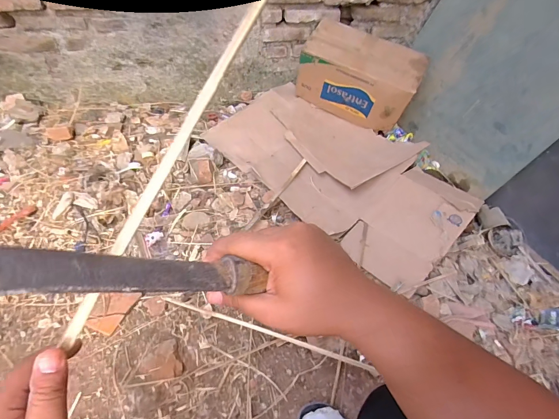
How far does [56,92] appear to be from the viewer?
1319 mm

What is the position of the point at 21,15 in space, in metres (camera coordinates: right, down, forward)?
(-0.893, -0.674, 1.145)

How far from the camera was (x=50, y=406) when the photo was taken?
9.00 inches

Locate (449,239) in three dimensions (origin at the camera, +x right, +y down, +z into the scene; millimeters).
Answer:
(491, 87, 953)

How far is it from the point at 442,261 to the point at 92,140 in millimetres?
1229

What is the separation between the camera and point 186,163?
1.14 metres

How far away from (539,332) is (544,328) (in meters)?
0.02

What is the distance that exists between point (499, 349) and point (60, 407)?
0.92 m

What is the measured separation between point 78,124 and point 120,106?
0.575ft

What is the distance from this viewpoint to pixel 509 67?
1.02 metres

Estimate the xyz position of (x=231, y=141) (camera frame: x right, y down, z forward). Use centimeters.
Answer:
(-17.9, -25.2, 123.2)

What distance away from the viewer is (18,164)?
1.07 meters

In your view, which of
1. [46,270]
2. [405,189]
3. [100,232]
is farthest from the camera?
[405,189]

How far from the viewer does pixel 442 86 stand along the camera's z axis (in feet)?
4.13

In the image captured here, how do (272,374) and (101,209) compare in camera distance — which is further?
(101,209)

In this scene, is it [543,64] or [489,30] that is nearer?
[543,64]

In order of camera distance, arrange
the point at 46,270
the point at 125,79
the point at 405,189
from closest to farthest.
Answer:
the point at 46,270
the point at 405,189
the point at 125,79

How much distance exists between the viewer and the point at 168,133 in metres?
1.24

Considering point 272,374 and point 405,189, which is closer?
point 272,374

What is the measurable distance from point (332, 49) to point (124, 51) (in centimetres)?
78.4

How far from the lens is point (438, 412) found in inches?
9.96

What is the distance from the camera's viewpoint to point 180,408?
0.69m

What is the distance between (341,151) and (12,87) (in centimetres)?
127.6
